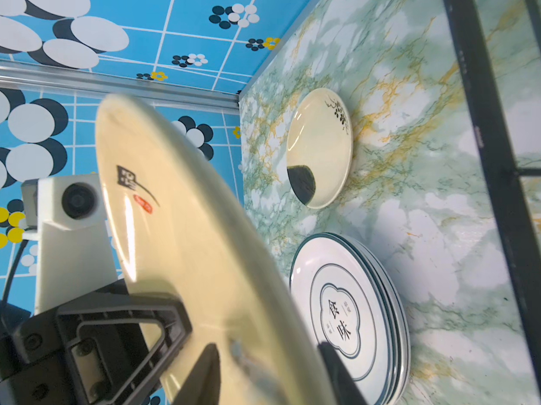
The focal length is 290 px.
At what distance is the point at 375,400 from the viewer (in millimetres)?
269

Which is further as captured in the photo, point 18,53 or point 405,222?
point 18,53

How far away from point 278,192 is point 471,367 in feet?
1.087

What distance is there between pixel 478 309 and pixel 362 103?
216 millimetres

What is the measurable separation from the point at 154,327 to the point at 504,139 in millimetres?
160

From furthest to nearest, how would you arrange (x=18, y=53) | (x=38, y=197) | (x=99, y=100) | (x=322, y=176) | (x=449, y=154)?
(x=99, y=100), (x=18, y=53), (x=322, y=176), (x=449, y=154), (x=38, y=197)

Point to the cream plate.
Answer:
(187,246)

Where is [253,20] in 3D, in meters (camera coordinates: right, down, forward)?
(-0.030, -0.297, 0.496)

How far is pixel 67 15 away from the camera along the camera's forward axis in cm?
44.7

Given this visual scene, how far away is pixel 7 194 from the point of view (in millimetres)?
537

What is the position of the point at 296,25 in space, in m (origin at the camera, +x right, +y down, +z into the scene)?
(0.040, -0.259, 0.447)

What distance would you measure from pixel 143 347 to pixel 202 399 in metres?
0.119

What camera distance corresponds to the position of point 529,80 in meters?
0.200

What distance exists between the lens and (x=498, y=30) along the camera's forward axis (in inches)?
8.47

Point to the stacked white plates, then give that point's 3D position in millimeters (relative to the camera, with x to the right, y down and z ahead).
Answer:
(343, 313), at (78, 110, 314)

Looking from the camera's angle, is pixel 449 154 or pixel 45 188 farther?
pixel 449 154

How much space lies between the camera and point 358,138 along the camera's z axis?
33.8cm

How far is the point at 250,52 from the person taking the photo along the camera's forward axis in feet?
1.906

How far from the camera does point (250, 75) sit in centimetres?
65.4
